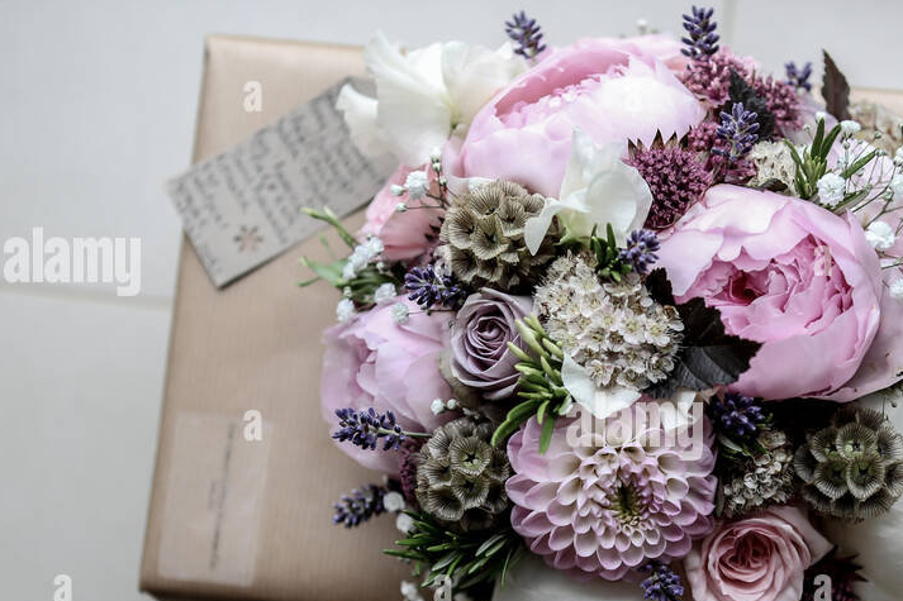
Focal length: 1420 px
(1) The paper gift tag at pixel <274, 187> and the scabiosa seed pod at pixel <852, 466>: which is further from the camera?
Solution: paper gift tag
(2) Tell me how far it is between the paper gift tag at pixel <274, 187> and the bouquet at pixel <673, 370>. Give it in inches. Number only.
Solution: 10.7
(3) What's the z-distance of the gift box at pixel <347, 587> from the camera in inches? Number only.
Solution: 25.9
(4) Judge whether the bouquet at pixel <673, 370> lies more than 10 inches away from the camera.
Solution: yes
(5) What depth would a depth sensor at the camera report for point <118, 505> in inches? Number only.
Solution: 32.9
